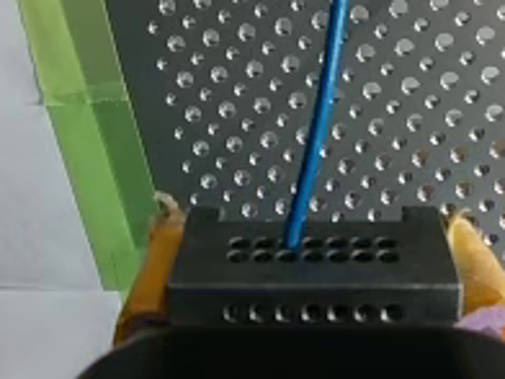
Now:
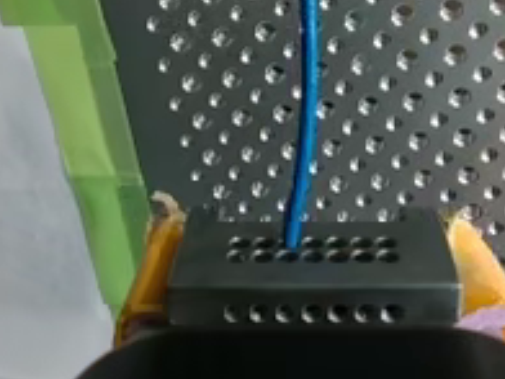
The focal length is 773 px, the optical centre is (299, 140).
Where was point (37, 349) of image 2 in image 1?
out of view
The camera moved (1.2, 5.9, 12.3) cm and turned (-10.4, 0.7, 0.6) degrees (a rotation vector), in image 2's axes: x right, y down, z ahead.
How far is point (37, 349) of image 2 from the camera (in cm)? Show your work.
Same point in image 1: out of view, so can't triangulate
Estimated depth ≈ 47.4 cm
